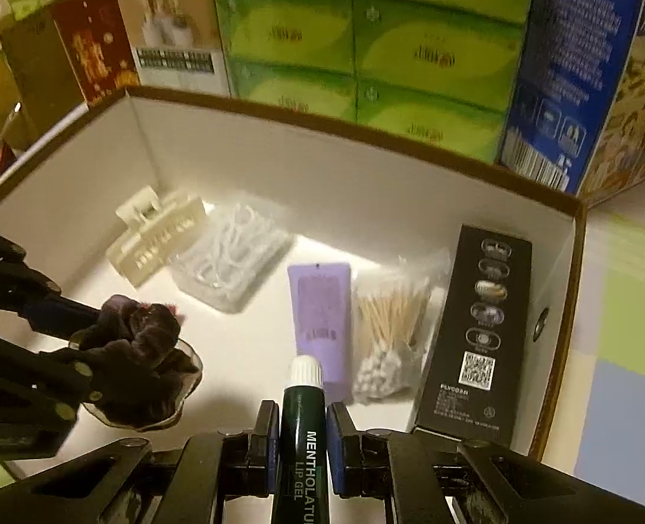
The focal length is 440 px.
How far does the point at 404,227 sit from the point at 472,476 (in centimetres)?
22.3

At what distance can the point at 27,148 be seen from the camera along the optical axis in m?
0.974

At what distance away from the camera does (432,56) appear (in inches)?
12.57

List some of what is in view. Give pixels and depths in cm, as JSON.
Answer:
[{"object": "dark green lip gel tube", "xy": [303, 460], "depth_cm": 11.1}, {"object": "blue carton", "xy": [612, 44], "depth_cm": 23.1}]

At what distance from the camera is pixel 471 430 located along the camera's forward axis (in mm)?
171

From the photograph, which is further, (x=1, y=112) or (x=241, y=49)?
(x=1, y=112)

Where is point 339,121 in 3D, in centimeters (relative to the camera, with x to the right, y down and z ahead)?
(1.0, -8.3, 25.4)

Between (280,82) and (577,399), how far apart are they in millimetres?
371

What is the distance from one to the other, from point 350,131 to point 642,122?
27.8 centimetres

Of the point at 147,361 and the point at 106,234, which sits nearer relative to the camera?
the point at 147,361

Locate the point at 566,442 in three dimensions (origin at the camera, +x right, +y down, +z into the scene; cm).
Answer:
(15.9, 11.2, 23.8)

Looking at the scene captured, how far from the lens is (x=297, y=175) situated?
303 mm

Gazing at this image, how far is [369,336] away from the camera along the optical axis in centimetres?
26.7

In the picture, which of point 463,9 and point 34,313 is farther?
point 463,9

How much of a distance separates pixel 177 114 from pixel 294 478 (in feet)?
0.937

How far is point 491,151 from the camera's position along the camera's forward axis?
1.190ft

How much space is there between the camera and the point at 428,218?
27.0 centimetres

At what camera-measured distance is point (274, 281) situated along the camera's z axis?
32.6 centimetres
